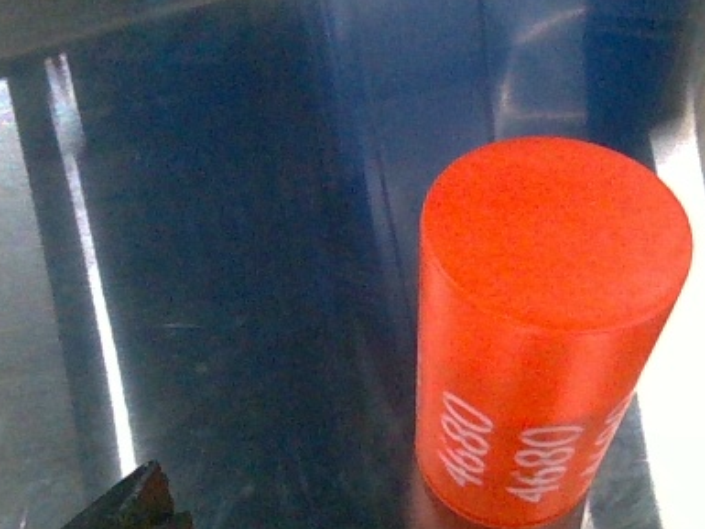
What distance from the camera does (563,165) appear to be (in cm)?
14.1

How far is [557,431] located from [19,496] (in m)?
0.142

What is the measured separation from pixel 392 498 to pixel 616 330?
0.300 feet

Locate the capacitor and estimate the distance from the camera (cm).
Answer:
[548,332], 11.6 cm

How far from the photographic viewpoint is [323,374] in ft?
0.705

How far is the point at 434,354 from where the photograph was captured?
14.2 centimetres

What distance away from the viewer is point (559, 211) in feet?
0.436

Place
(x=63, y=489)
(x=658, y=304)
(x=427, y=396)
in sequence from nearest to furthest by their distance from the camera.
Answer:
(x=658, y=304)
(x=427, y=396)
(x=63, y=489)

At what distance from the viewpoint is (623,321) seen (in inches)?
4.55

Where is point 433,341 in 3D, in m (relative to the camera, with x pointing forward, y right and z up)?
(0.141, 0.015, -0.015)

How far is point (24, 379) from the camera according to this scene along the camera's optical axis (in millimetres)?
222

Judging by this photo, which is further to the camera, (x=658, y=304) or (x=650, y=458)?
(x=650, y=458)

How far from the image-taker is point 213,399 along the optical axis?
21.1 centimetres

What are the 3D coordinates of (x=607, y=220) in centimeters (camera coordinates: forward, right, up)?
(13.0, 4.6, 0.8)

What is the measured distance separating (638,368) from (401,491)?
79mm

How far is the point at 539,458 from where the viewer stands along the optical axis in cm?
14.5

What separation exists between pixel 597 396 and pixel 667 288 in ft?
0.079
